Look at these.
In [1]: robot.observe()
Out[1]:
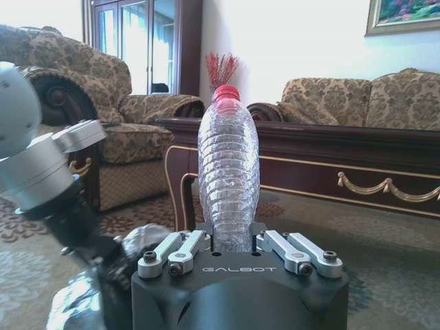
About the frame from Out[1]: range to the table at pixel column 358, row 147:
27.3 inches
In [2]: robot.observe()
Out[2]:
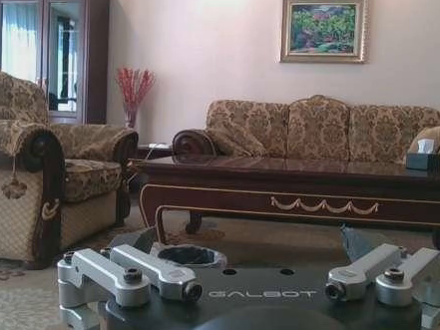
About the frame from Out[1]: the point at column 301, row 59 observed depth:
108.0 inches
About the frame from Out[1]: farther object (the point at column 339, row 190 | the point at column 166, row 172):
the point at column 166, row 172
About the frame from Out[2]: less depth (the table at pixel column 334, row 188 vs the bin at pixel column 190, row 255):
the bin
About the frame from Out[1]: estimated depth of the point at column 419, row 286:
34.9 inches
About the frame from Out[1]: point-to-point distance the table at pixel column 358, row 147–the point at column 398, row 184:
5.2 inches
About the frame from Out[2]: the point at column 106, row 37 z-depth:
156.6 inches
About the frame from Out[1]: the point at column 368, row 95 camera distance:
88.9 inches
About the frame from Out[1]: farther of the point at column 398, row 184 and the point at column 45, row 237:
the point at column 45, row 237
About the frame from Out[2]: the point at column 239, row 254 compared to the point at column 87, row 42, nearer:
the point at column 239, row 254
